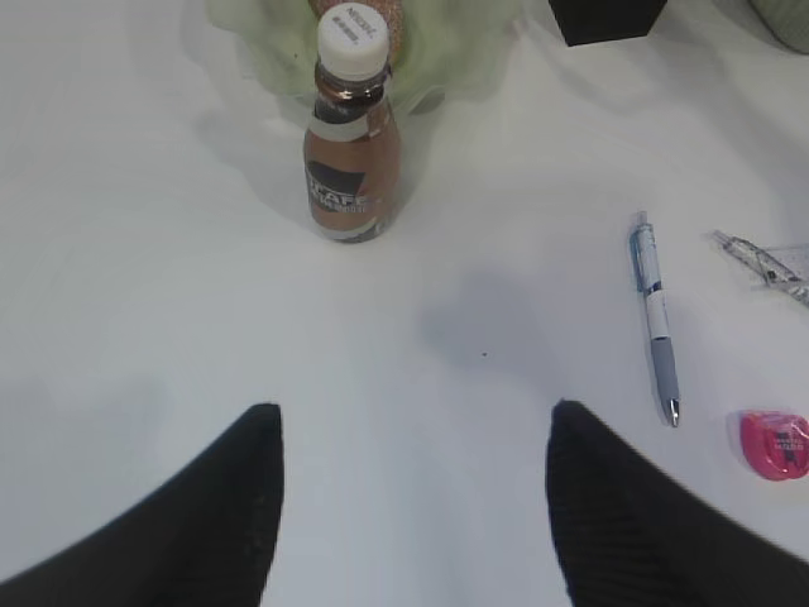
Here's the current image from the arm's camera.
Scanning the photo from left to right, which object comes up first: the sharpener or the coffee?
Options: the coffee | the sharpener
the coffee
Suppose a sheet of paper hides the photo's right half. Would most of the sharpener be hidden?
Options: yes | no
yes
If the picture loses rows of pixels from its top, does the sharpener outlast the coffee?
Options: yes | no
yes
